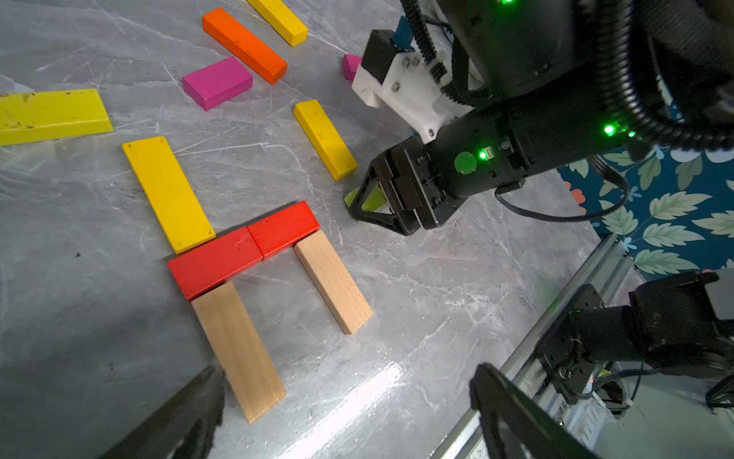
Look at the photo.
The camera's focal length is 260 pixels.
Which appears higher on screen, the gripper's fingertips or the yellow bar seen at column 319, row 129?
The yellow bar seen at column 319, row 129.
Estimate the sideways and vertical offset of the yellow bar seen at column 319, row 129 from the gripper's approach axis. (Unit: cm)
Left: 4.0 centimetres; up: 5.3 centimetres.
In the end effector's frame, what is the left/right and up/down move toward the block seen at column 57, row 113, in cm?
Left: 21.6 centimetres; up: 7.5 centimetres.
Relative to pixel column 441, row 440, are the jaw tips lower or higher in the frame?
Higher.
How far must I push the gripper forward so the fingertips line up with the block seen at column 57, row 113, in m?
0.140 metres.
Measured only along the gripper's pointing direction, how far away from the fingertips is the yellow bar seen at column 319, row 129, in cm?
24.1 centimetres.
